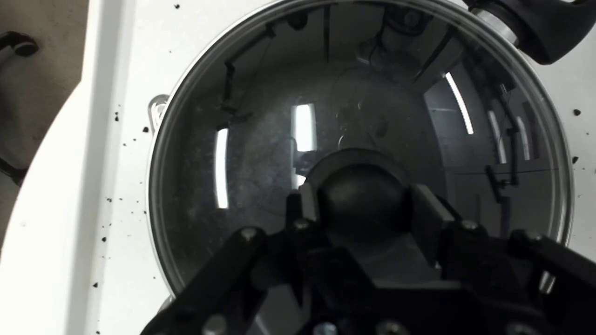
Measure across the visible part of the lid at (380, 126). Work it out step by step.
Real size: about 23.4 cm
Endpoints: (152, 157), (551, 104)
Size in pixels = sqrt((551 - 152)^2 + (157 - 104)^2) = 403 px
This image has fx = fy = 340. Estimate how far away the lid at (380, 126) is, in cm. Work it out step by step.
Distance from the camera = focal length * real size / size in pixels = 340 * 23.4 / 403 = 19.7 cm
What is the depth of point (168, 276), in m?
0.212
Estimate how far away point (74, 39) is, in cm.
112.7
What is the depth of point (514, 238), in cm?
12.0
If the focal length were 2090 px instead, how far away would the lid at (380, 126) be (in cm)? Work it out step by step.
Distance from the camera = focal length * real size / size in pixels = 2090 * 23.4 / 403 = 121.4 cm
